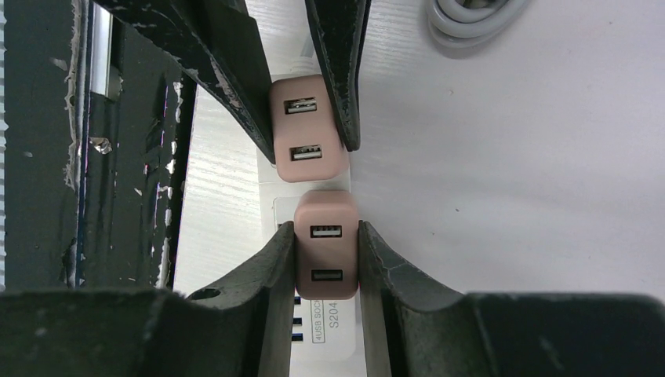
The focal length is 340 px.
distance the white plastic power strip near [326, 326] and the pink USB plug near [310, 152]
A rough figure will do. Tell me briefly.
About 11 cm.
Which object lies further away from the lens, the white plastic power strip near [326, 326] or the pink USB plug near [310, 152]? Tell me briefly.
That would be the white plastic power strip.
